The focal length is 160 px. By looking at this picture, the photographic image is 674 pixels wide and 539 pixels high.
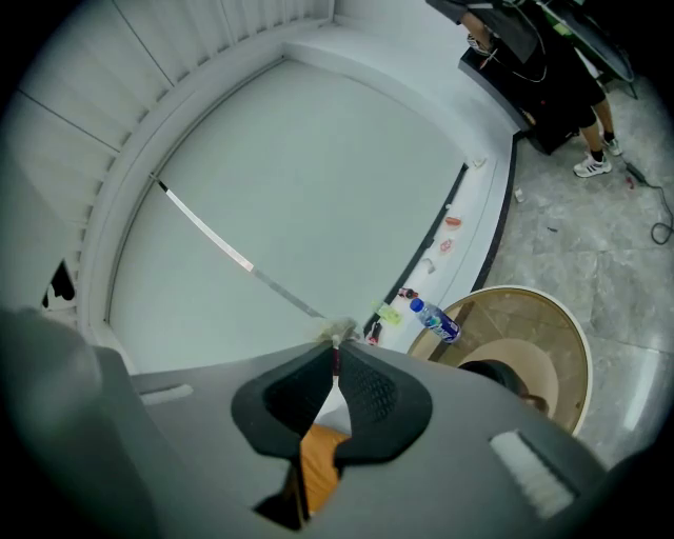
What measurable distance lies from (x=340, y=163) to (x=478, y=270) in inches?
42.91

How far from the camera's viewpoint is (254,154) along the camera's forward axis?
885 mm

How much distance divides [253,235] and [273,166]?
464mm

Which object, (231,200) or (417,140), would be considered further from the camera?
(417,140)

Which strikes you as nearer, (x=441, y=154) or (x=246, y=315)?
(x=246, y=315)

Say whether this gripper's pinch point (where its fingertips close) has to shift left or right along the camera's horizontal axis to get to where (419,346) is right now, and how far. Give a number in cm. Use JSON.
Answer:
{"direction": "right", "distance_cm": 33.8}

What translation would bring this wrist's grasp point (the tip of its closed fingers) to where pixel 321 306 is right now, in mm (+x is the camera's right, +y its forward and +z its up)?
(-84, 816, -197)

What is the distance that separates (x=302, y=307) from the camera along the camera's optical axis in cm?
91.2

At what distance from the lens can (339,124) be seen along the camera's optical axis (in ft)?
3.075

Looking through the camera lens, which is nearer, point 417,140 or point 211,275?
point 211,275

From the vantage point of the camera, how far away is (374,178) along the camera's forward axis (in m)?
0.952

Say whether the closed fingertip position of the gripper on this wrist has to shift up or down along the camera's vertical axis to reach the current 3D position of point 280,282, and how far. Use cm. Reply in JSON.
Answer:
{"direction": "down", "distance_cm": 5.3}

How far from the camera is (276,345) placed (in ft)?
2.965

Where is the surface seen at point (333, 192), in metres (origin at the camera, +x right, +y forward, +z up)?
(-0.023, 0.928, 0.444)

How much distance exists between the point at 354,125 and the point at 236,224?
42.24 inches

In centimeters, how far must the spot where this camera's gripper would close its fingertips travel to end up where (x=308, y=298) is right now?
83.8

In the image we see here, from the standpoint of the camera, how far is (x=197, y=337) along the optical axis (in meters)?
0.855

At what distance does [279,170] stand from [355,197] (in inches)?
20.31

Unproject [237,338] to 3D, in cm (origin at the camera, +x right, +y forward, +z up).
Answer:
(-64.2, 88.0, -47.7)

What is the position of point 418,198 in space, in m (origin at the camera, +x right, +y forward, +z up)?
(0.557, 0.980, 0.453)

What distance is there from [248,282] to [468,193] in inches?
65.87

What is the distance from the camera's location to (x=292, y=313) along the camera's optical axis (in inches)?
35.73

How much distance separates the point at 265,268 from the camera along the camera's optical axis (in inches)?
35.11

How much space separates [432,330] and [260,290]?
0.879 metres

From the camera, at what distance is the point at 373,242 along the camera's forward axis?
0.948 metres
